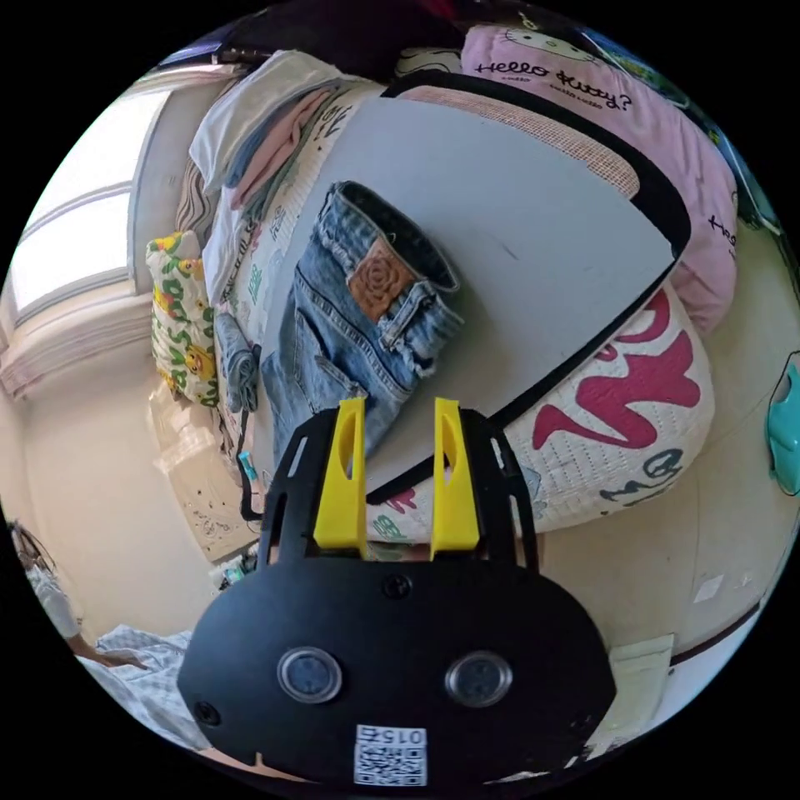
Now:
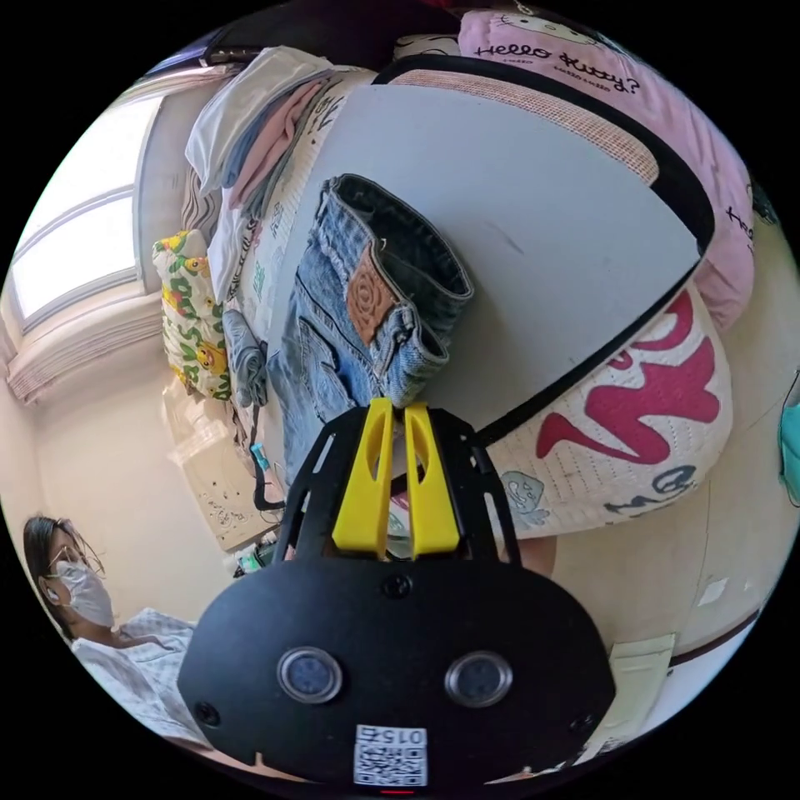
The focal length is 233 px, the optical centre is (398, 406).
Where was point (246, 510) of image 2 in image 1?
[232, 521]
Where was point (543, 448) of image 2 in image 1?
[539, 439]
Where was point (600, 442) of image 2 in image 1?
[591, 429]
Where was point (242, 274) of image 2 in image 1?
[237, 277]
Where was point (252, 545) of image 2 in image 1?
[239, 556]
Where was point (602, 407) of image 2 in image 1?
[592, 396]
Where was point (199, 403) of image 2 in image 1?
[185, 410]
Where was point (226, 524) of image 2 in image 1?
[211, 535]
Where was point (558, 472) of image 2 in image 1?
[554, 462]
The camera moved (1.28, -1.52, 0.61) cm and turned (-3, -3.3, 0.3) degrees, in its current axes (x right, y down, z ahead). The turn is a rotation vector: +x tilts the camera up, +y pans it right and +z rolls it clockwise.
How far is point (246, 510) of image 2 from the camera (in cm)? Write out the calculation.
Match in image 1: (232, 521)
Lens distortion: too large to triangulate
Estimated depth ≈ 147.8 cm
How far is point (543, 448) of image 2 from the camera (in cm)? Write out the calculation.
Match in image 1: (539, 439)
Lens distortion: too large to triangulate
Estimated depth ≈ 16.1 cm
